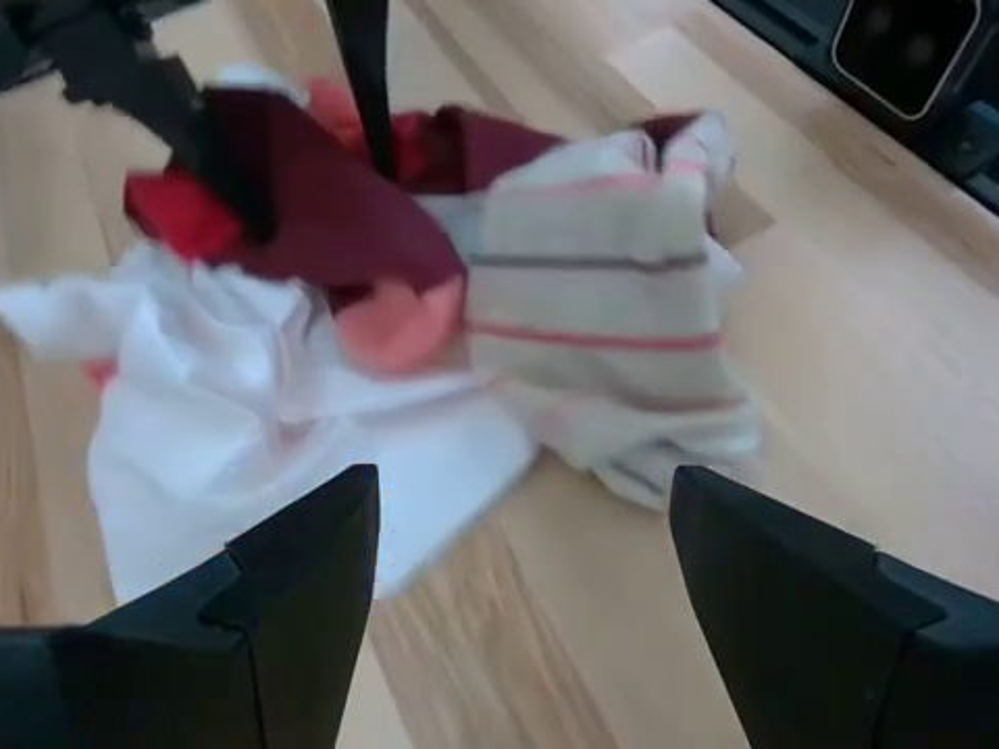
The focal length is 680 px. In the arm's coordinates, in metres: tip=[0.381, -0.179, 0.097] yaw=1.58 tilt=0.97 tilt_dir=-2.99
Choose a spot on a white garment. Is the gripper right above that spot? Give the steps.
White garment: pixel (242, 415)
Where the gripper would land: (577, 632)
Offset right in the picture ≈ -0.095 m
Offset up in the picture ≈ 0.065 m
Picture right, in the arm's axes = (cos(yaw), sin(yaw)) = (cos(1.58), sin(1.58)) = (-0.009, 1.000)
Picture up, in the arm's axes = (-sin(yaw), cos(yaw)) = (-1.000, -0.009)
Move = offset right × picture right + offset up × picture up = -0.095 × (-0.009, 1.000) + 0.065 × (-1.000, -0.009) = (-0.064, -0.096) m
Goal = tip + move = (0.381, -0.179) + (-0.064, -0.096) = (0.317, -0.275) m
Distance to move = √((-0.064)² + (-0.096)²) = 0.115 m
Lined up (within 0.02 m)? 0.115 ≥ 0.02, so no
